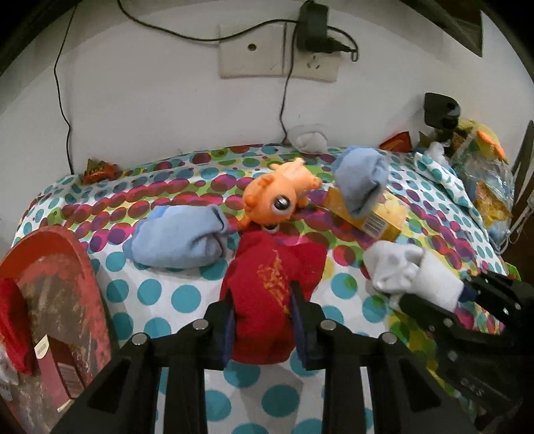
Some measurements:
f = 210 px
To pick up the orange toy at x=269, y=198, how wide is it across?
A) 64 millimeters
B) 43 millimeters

B) 43 millimeters

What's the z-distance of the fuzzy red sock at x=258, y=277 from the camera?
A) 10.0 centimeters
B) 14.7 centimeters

A) 10.0 centimeters

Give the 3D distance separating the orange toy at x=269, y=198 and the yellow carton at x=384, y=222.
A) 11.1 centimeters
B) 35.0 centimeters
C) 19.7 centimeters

A) 11.1 centimeters

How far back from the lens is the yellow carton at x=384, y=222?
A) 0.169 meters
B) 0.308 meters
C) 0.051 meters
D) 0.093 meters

A) 0.169 meters

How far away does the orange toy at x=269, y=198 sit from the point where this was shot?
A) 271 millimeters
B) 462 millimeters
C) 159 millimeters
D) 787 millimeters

C) 159 millimeters

